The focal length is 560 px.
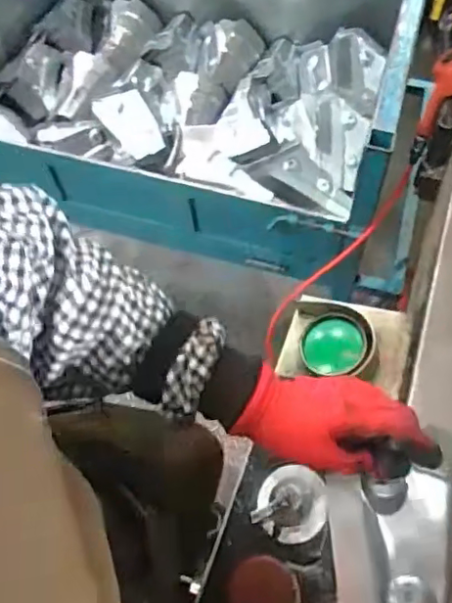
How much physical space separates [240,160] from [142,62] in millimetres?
428

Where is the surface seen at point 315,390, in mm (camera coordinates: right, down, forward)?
(71, 64, 429)

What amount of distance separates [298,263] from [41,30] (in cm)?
85.0

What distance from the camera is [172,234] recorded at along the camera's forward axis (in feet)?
3.799

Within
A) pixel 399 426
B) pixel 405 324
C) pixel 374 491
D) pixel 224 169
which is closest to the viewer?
pixel 399 426

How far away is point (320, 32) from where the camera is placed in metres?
1.378

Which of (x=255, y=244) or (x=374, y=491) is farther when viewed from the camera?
(x=255, y=244)

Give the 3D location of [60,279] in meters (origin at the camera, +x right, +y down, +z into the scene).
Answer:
(-0.109, -0.018, 0.389)

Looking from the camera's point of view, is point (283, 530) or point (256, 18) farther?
point (256, 18)

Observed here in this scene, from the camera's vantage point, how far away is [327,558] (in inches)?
20.35

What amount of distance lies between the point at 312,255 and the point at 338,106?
0.330 meters

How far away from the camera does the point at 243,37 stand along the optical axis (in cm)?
132.9

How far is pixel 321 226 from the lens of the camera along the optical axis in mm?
951

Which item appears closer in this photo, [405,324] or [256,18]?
[405,324]

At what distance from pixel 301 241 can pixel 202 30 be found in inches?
26.31

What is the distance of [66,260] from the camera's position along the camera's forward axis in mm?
373

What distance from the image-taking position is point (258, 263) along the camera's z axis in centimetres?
115.4

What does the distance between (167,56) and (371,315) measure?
99.7 cm

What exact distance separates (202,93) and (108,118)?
9.13 inches

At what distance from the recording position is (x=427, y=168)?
82.0 centimetres

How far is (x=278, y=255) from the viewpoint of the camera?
1095 millimetres

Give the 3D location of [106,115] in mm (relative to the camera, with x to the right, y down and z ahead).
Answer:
(-247, -399, 1173)

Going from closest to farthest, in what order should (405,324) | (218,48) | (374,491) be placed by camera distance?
1. (374,491)
2. (405,324)
3. (218,48)
